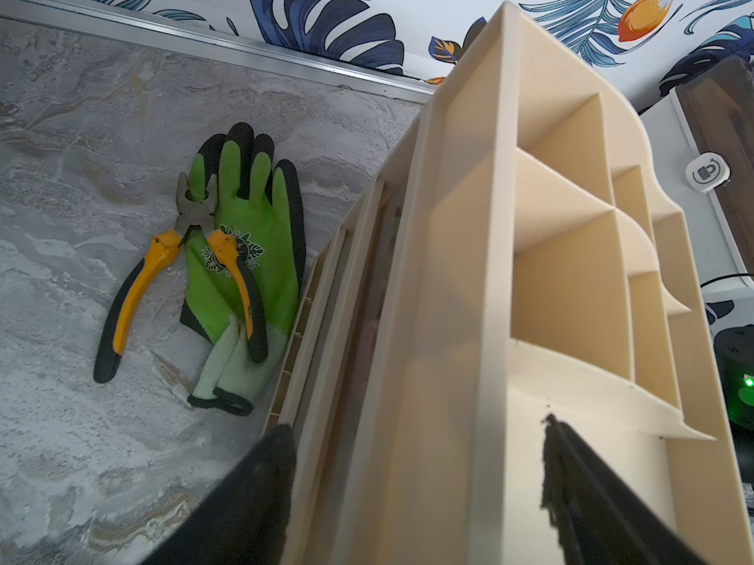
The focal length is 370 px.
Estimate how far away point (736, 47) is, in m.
0.616
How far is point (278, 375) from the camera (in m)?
0.302
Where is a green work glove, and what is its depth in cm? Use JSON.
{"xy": [260, 201], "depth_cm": 33.9}
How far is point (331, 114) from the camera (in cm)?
42.6
